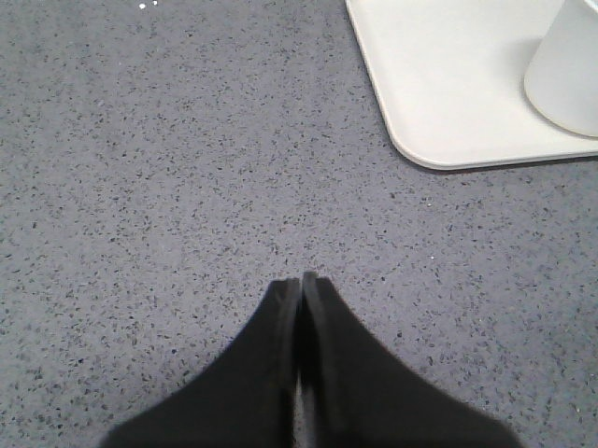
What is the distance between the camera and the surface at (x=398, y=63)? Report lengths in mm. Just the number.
368
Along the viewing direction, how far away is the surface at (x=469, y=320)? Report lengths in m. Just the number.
0.254
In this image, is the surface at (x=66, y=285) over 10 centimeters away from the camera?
Yes.
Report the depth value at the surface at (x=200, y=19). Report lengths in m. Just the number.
0.389
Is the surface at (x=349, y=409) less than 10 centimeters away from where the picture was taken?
Yes.
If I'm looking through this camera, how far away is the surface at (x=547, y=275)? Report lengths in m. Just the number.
0.271
